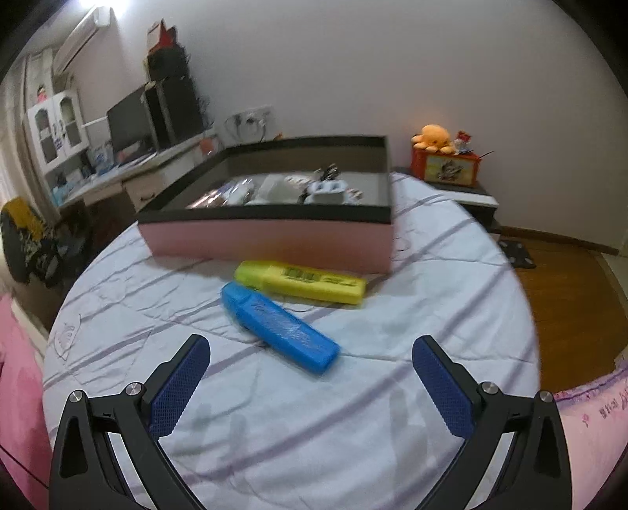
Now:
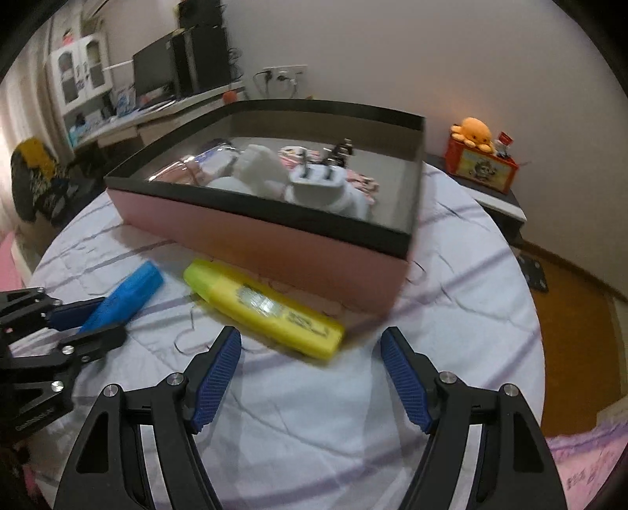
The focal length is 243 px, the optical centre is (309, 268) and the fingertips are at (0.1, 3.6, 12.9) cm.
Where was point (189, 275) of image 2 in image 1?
[240, 273]
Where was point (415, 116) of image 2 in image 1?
[378, 137]
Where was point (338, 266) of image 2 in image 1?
[351, 240]
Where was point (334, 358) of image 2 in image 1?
[363, 302]
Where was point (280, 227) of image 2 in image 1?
[309, 221]
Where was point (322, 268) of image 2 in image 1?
[340, 245]
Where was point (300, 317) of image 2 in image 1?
[334, 279]
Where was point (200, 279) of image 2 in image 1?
[251, 273]
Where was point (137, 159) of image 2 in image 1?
[159, 199]
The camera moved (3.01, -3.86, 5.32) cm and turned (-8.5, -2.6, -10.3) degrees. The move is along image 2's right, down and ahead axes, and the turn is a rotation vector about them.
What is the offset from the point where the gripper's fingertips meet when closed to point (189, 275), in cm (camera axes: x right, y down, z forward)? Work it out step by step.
Same point in image 1: (240, 273)
Lens distortion: too large to triangulate
Estimated depth ≈ 13.7 cm
Right of the camera ≈ -7.4 cm
Down from the camera ≈ 0.4 cm
From the fingertips = (right, down, depth) - fingertips = (-7.4, 0.4, 13.7) - (0.1, 3.6, 12.9) = (-7.5, -3.2, 0.8) cm
Between the fingers? no
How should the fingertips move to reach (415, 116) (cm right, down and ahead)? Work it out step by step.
Same point in image 1: (378, 137)
Lens distortion: too large to triangulate
Estimated depth ≈ 22.1 cm
Right of the camera ≈ 12.4 cm
Down from the camera ≈ -17.8 cm
From the fingertips = (right, down, depth) - fingertips = (12.4, -17.8, 22.1) - (0.1, 3.6, 12.9) = (12.3, -21.4, 9.2) cm
Between the fingers? no
